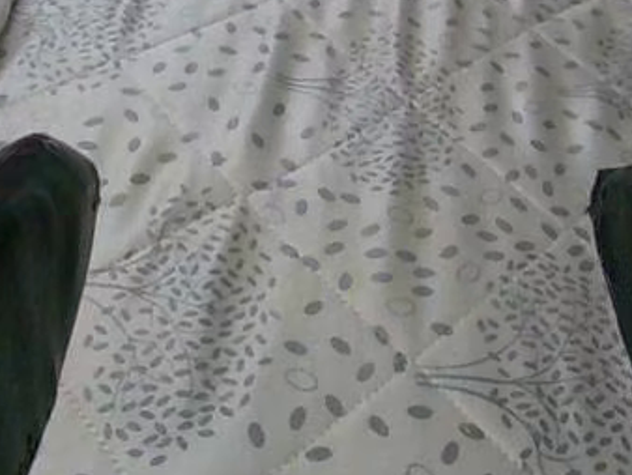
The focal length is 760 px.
* **the spot at pixel (511, 247) depth:** 33.1 cm
* **the spot at pixel (79, 6) depth:** 37.3 cm
* **the spot at pixel (348, 212) depth:** 32.7 cm
* **the spot at pixel (107, 101) depth:** 33.9 cm
